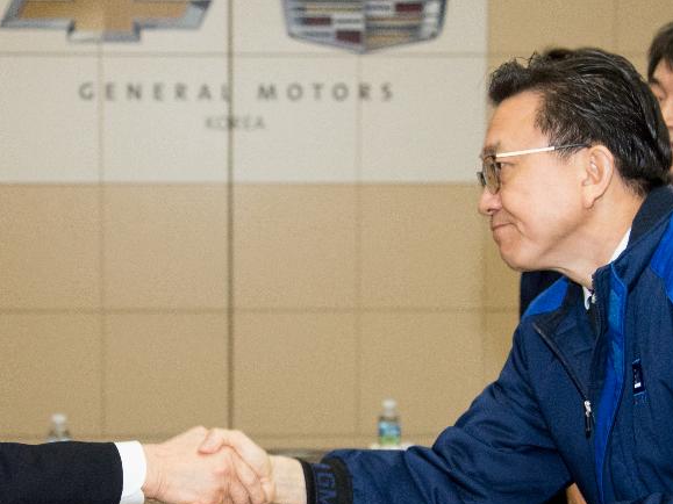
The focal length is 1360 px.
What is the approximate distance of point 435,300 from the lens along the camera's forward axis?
6888 mm

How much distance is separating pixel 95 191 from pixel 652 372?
510cm

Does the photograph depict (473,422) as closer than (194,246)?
Yes

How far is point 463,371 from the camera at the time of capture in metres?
6.92

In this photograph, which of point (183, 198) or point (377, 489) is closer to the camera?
point (377, 489)

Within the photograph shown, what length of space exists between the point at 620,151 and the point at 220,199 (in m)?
4.83

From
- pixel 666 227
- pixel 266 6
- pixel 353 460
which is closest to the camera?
pixel 666 227

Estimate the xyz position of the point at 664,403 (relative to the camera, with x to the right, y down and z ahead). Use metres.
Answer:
(0.44, 0.21, 1.87)

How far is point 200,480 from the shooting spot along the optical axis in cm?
226

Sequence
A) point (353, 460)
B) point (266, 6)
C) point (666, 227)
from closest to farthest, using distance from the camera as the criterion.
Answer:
point (666, 227), point (353, 460), point (266, 6)

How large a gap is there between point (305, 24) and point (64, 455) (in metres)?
5.03

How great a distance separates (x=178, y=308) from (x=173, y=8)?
1.47 m

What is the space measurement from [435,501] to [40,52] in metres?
4.78

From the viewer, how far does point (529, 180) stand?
206 cm

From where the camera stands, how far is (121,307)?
6.73m

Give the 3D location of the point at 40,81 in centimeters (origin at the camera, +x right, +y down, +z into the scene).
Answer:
(-145, -83, 660)

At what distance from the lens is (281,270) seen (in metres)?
6.80

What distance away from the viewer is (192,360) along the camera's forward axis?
677 cm

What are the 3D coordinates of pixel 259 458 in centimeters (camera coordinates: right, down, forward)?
(-14, 36, 239)

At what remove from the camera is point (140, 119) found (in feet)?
21.9

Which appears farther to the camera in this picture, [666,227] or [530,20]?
[530,20]

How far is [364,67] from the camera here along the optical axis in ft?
22.2

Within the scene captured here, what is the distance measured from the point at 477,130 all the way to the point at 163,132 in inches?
61.2
